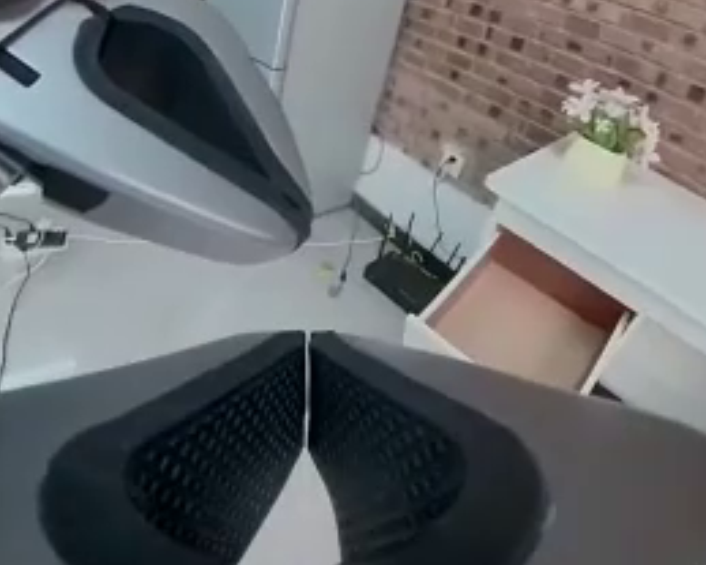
The camera is separated from the spot at pixel (372, 257) by 1720 mm.
The spot at pixel (154, 184) has a depth from the camera of 95 mm.
From the viewpoint of this photo, the spot at pixel (579, 110) is 774 mm away.
